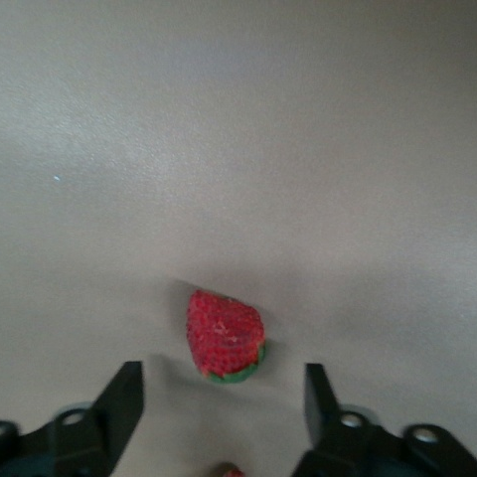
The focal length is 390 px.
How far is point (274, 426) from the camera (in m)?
0.17
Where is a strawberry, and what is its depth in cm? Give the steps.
Position in the image: (226, 332)
Edge pixels: (226, 297), (226, 383)
Size in the image = 383 - 297 = 86 px
Physical size: about 3.3 cm
Depth = focal length * physical size / size in the image = 390 * 3.3 / 86 = 15.0 cm
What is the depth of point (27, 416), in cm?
17.1
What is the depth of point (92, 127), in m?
0.16
